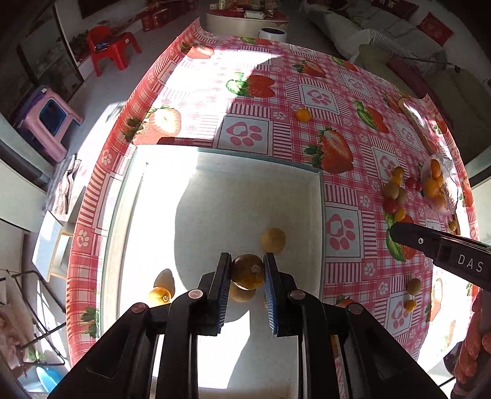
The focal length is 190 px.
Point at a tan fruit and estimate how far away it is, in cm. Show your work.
Pixel: (273, 239)
Endpoints: (260, 238), (285, 242)
Size in pixels = √((285 - 260)² + (242 - 238)²) = 25 px
Actual size ≈ 2.5 cm
Distance = focal length · actual size / size in pixels = 190 · 2.5 / 25 = 19.0 cm
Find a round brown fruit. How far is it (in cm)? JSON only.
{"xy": [248, 273], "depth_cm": 11.1}
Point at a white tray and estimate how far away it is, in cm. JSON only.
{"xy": [233, 196], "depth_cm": 20.7}
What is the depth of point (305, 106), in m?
0.276
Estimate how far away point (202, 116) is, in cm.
24.5
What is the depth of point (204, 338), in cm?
15.6
